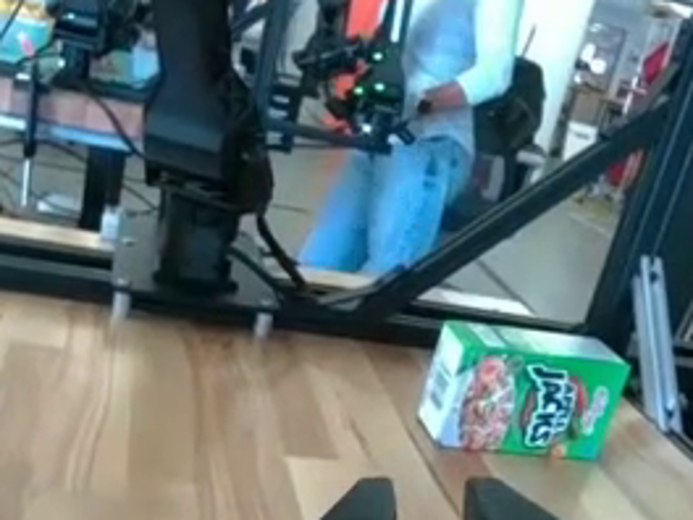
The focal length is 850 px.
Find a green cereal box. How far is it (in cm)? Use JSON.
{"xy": [523, 392], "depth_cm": 54.4}
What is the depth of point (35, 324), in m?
0.578
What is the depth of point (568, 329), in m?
0.758
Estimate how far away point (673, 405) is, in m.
0.682
